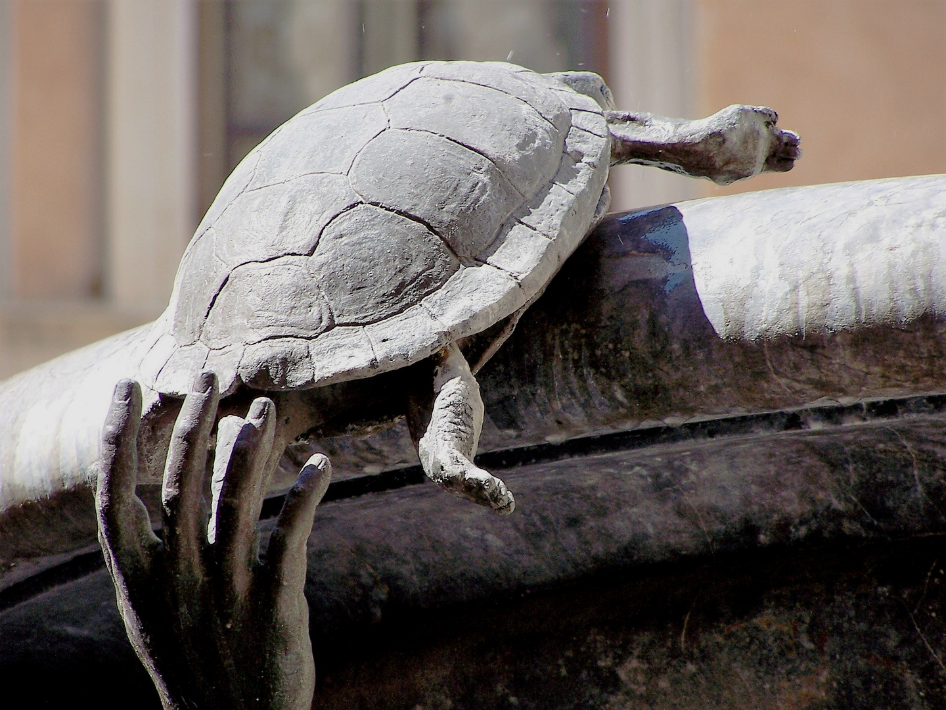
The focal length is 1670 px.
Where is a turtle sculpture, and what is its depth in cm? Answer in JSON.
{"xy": [418, 236], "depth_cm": 74.0}
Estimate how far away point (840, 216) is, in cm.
77.7
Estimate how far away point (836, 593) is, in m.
0.84
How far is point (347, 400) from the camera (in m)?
0.75
